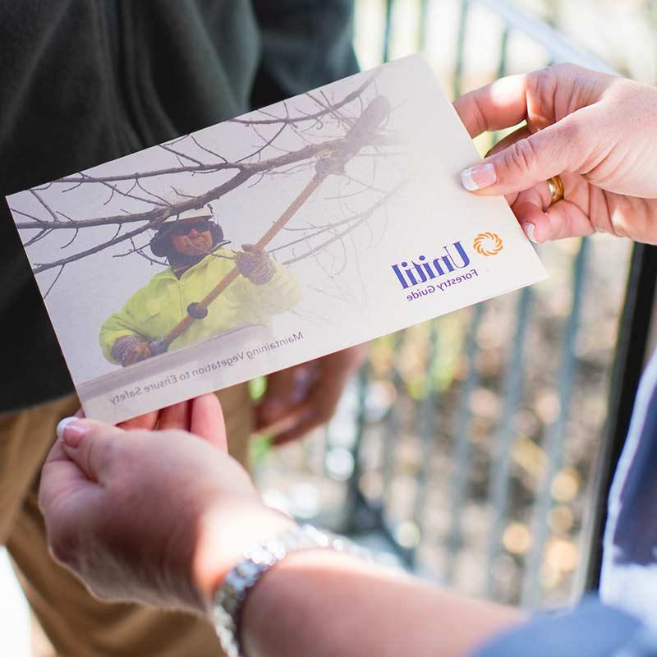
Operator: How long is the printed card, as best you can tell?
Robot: approximately 205 millimeters
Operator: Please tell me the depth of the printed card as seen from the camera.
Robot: approximately 485 millimeters
